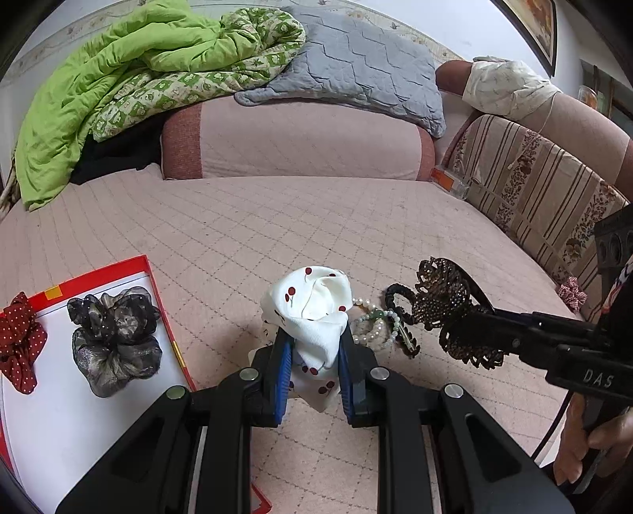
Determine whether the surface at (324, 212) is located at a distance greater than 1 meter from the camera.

no

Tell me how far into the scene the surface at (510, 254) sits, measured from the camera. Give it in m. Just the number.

0.448

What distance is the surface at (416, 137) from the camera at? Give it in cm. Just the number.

63.6

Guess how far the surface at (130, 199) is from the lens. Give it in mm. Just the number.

346

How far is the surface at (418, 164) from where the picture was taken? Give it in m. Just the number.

0.665

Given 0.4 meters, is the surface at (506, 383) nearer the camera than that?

yes

